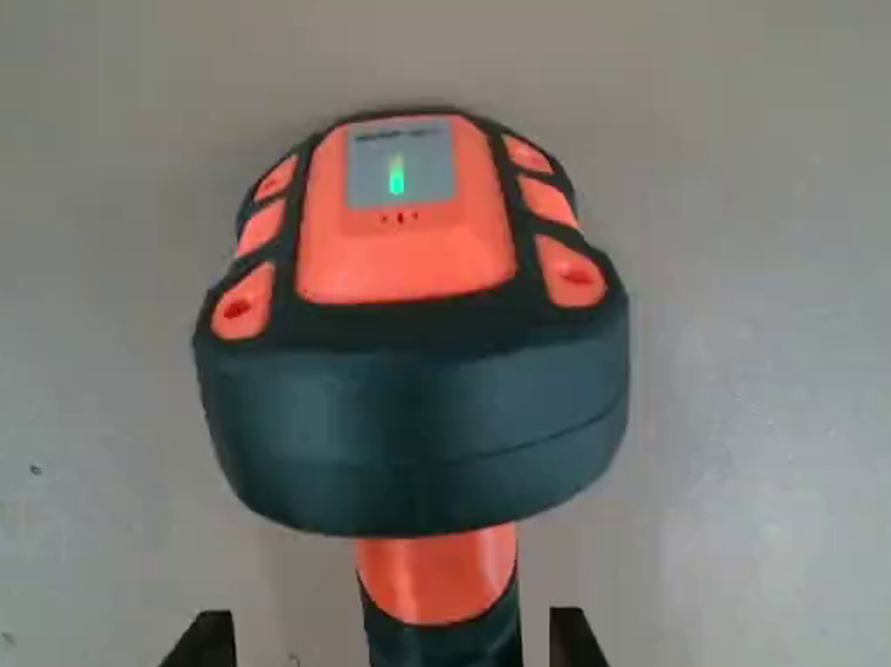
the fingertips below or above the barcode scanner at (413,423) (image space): Below
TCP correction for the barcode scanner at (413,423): Right by 6 millimeters, up by 57 millimeters
